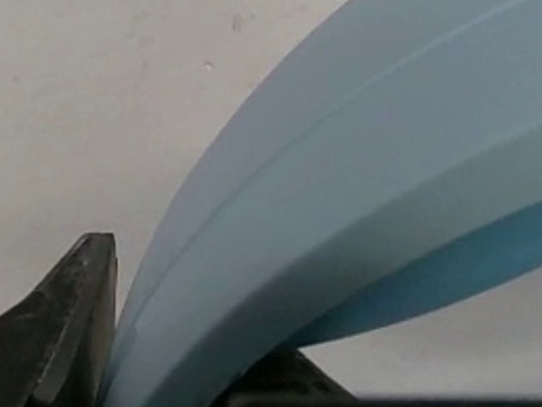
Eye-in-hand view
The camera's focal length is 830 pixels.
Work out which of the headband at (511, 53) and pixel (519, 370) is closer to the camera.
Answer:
The headband at (511, 53).
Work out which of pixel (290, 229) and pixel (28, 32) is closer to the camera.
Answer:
Pixel (290, 229).
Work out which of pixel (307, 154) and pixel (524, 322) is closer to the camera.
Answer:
Pixel (307, 154).
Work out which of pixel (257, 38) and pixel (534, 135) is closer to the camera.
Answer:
Pixel (534, 135).
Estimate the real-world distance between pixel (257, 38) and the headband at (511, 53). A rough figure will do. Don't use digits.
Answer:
Twenty-six centimetres.
